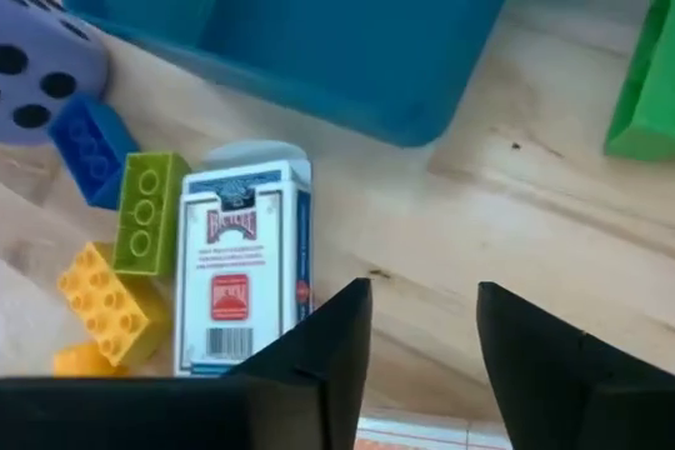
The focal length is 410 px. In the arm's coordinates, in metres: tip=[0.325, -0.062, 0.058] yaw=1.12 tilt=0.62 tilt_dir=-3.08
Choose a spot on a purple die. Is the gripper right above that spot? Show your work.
Purple die: pixel (45, 51)
Spot straight below the gripper: (466, 295)
Gap right in the image: about -0.221 m
Gap up in the image: about 0.132 m
Image right, in the arm's axes = (cos(yaw), sin(yaw)) = (cos(1.12), sin(1.12)) = (0.436, 0.900)
Image up, in the arm's axes = (-sin(yaw), cos(yaw)) = (-0.900, 0.436)
Move = gap right * image right + gap up * image up = -0.221 * (0.436, 0.900) + 0.132 * (-0.900, 0.436) = (-0.215, -0.141) m
Goal = tip + move = (0.325, -0.062) + (-0.215, -0.141) = (0.110, -0.203) m
Distance to move = sqrt((-0.215)^2 + (-0.141)^2) = 0.257 m
Lined up (within 0.02 m)? 0.257 >= 0.02, so no
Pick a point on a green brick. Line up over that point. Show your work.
Green brick: pixel (156, 170)
Spot straight below the gripper: (466, 295)
Gap right in the image: about -0.158 m
Gap up in the image: about 0.064 m
Image right, in the arm's axes = (cos(yaw), sin(yaw)) = (cos(1.12), sin(1.12)) = (0.436, 0.900)
Image up, in the arm's axes = (-sin(yaw), cos(yaw)) = (-0.900, 0.436)
Move = gap right * image right + gap up * image up = -0.158 * (0.436, 0.900) + 0.064 * (-0.900, 0.436) = (-0.126, -0.114) m
Goal = tip + move = (0.325, -0.062) + (-0.126, -0.114) = (0.199, -0.176) m
Distance to move = sqrt((-0.126)^2 + (-0.114)^2) = 0.170 m
Lined up before the move (within 0.02 m)? 0.170 >= 0.02, so no
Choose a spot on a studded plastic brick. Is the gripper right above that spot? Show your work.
Studded plastic brick: pixel (118, 305)
Spot straight below the gripper: (466, 295)
Gap right in the image: about -0.177 m
Gap up in the image: about -0.007 m
Image right, in the arm's axes = (cos(yaw), sin(yaw)) = (cos(1.12), sin(1.12)) = (0.436, 0.900)
Image up, in the arm's axes = (-sin(yaw), cos(yaw)) = (-0.900, 0.436)
Move = gap right * image right + gap up * image up = -0.177 * (0.436, 0.900) + (-0.007) * (-0.900, 0.436) = (-0.071, -0.162) m
Goal = tip + move = (0.325, -0.062) + (-0.071, -0.162) = (0.254, -0.224) m
Distance to move = sqrt((-0.071)^2 + (-0.162)^2) = 0.177 m
Lined up (within 0.02 m)? 0.177 >= 0.02, so no
